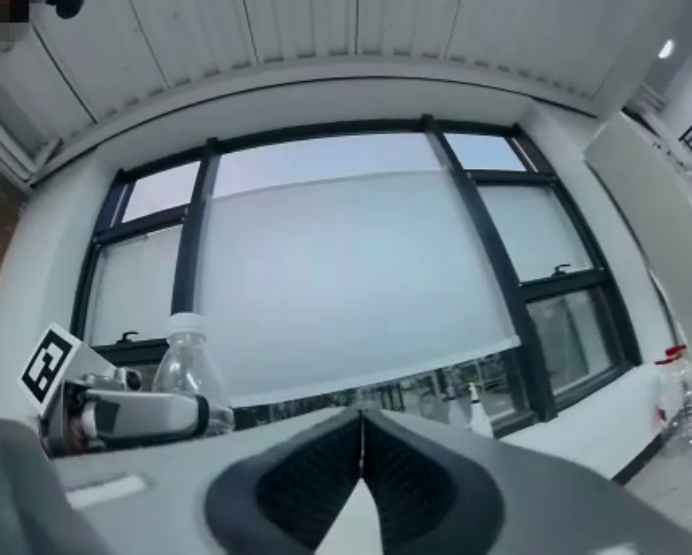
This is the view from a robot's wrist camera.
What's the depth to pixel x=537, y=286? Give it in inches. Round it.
44 inches or so.
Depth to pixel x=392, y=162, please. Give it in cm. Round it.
158 centimeters.
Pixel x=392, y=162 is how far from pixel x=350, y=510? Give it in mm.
Just about 1859 millimeters.
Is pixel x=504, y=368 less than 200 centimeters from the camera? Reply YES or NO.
YES.
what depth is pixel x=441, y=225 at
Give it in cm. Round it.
It's roughly 137 centimeters from the lens.
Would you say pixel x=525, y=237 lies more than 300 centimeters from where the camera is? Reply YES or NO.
NO.
